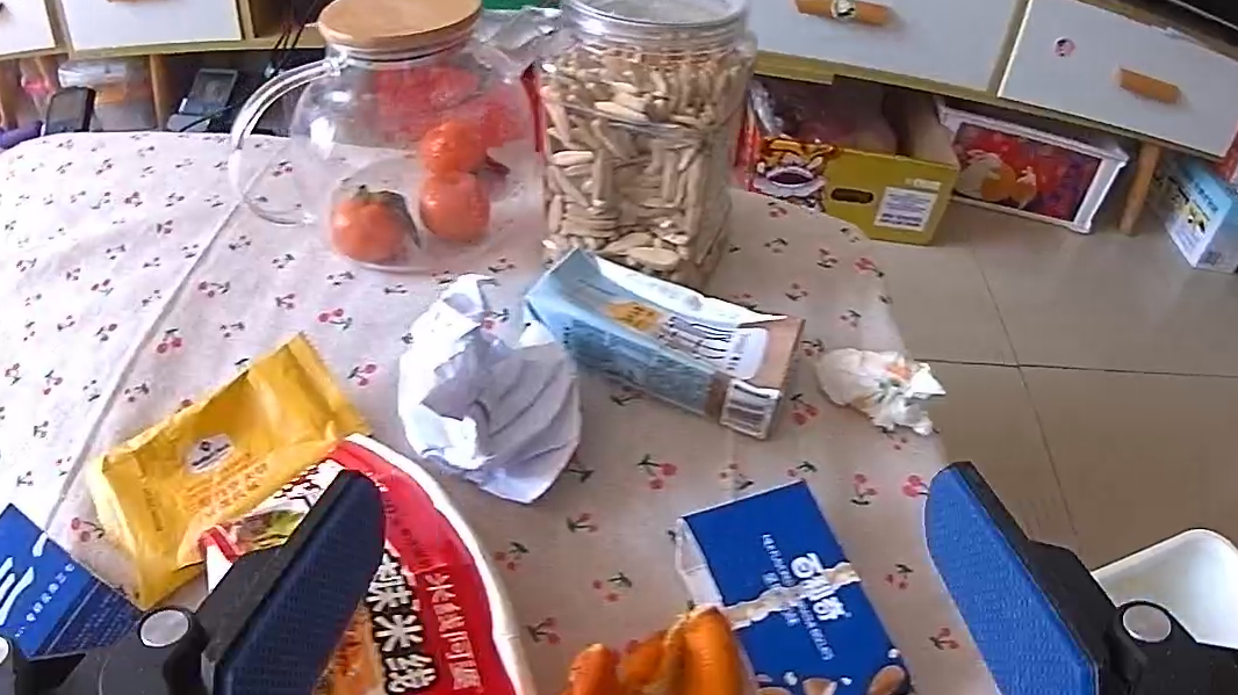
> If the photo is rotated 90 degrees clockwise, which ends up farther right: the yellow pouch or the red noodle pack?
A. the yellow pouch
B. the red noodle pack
A
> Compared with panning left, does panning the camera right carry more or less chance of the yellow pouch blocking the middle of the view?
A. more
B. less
B
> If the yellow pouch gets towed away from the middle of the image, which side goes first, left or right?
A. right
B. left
B
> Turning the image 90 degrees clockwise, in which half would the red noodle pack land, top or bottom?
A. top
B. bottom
A
